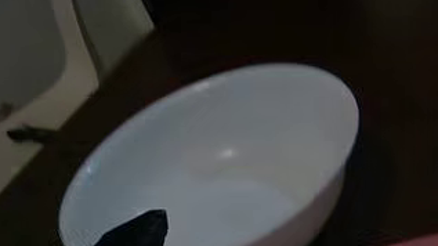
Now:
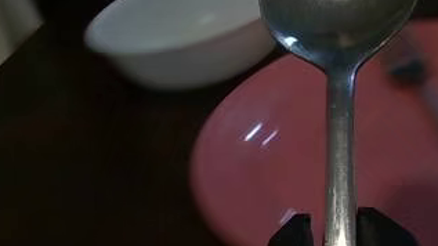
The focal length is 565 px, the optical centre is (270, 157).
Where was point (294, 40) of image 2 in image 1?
moved
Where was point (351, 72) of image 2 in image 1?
moved
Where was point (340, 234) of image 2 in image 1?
out of view
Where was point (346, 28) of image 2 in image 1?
moved
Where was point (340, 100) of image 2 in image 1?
moved
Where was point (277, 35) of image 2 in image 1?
moved
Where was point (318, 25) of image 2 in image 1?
moved
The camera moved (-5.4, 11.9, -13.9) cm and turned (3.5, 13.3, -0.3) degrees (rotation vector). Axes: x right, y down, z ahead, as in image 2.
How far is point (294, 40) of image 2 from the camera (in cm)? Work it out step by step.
Same point in image 1: it moved, so can't triangulate
Depth ≈ 13.5 cm
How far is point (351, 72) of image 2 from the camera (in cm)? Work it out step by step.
Same point in image 1: it moved, so can't triangulate
Depth ≈ 13.1 cm
